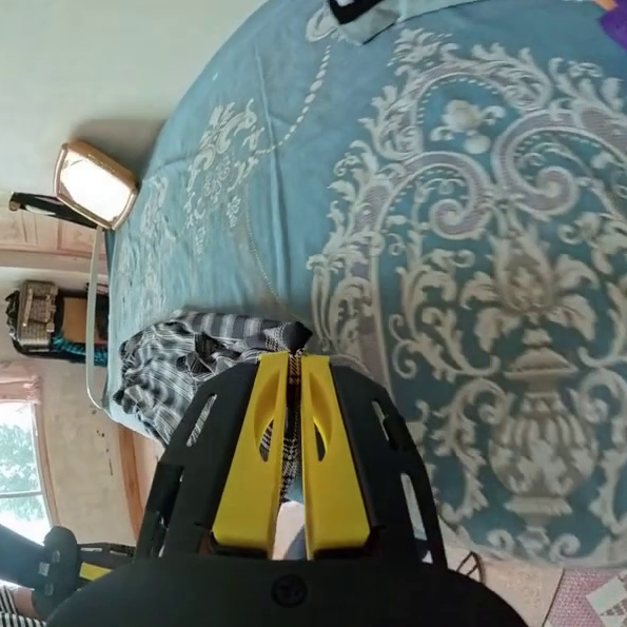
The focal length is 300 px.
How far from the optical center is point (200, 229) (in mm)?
595

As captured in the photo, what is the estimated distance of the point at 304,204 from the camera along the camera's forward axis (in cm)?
37.6

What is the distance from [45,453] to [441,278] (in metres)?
4.17

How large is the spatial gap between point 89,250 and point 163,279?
1.98m

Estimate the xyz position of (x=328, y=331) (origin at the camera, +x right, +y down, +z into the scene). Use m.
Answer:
(0.016, 0.019, 0.321)

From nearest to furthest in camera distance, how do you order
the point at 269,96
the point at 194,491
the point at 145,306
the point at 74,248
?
the point at 194,491, the point at 269,96, the point at 145,306, the point at 74,248

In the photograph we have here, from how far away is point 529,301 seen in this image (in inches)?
7.54

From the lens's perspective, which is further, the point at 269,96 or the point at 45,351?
the point at 45,351

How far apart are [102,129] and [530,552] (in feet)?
5.11

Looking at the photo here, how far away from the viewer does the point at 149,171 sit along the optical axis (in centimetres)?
100.8

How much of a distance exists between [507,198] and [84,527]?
4.56m

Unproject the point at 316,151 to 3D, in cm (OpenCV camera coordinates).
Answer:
(0.7, -21.9, 37.4)

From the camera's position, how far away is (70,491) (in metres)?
2.38

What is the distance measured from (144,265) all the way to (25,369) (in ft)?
10.25

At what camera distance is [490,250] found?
8.53 inches

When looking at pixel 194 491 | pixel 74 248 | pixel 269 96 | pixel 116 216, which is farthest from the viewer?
pixel 74 248

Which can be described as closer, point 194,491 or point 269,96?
point 194,491

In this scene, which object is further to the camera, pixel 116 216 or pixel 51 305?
pixel 51 305

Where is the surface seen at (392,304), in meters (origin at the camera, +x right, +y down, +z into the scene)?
(0.073, -0.010, 0.271)

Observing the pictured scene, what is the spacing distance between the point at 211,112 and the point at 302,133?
44.4 cm

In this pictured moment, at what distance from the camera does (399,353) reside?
0.26 metres

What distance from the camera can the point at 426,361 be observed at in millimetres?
240

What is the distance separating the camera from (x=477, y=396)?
206mm
